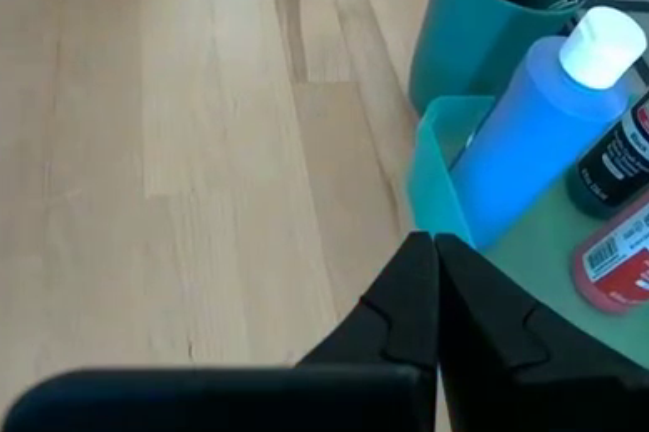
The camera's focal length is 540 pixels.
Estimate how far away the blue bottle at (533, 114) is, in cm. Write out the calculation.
Real span ≈ 4.3 cm
Edge pixels: (507, 88), (576, 155)
Apparent span = √((576 − 507)² + (155 − 88)²) = 96 px
Depth = focal length × real span ÷ apparent span = 540 × 4.3 ÷ 96 = 24.2 cm
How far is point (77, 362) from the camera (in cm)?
24.6
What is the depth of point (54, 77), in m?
0.325
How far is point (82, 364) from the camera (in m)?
0.247
